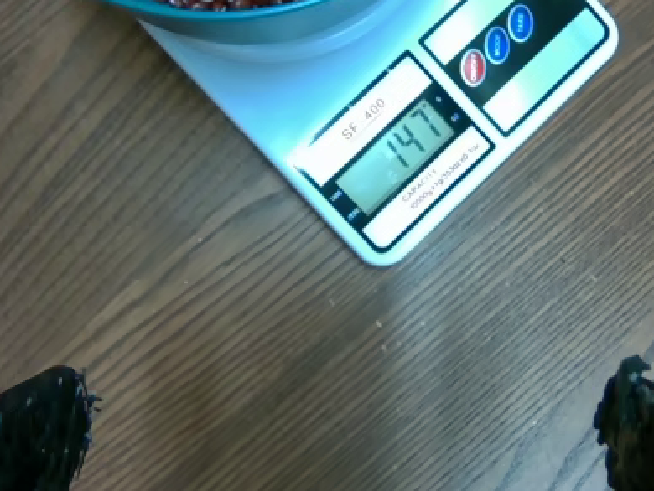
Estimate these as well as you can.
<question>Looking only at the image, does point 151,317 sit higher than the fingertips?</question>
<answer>Yes.</answer>
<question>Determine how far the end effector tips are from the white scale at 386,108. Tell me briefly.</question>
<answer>The white scale at 386,108 is 153 millimeters away.</answer>
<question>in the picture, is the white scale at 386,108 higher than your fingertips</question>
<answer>Yes.</answer>
